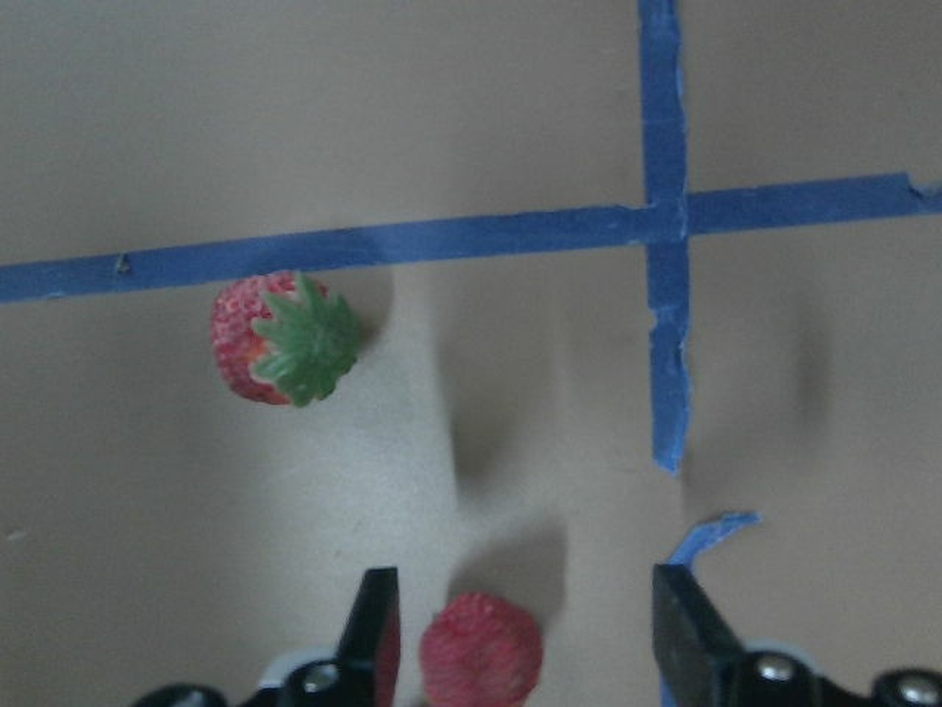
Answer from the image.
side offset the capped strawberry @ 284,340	left 52mm
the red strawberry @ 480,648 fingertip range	22mm
